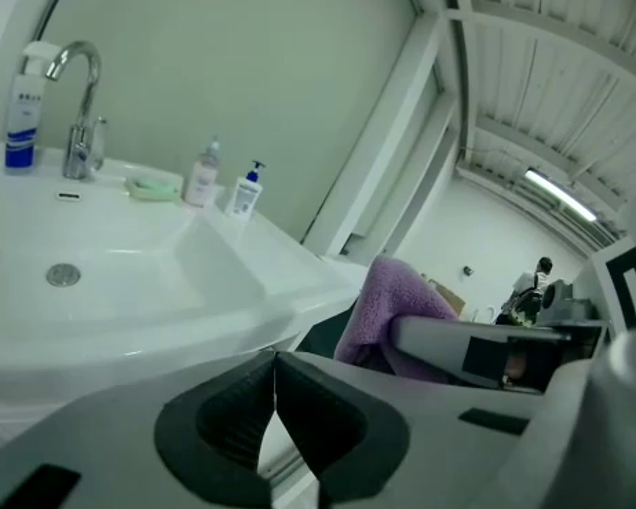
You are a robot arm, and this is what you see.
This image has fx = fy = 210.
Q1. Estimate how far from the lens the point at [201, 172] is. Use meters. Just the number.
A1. 0.442

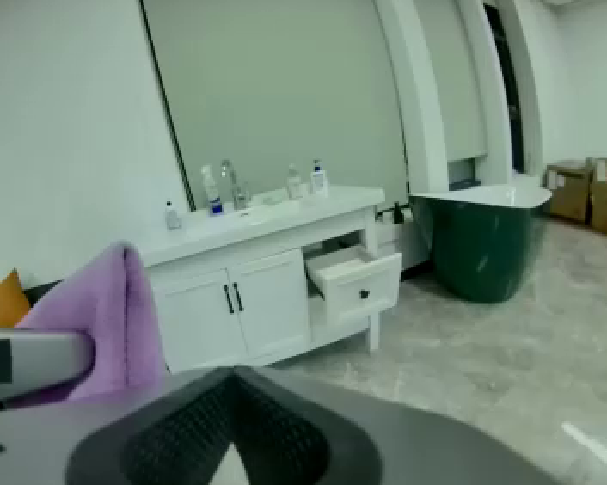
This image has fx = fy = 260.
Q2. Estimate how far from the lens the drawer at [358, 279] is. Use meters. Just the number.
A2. 0.859

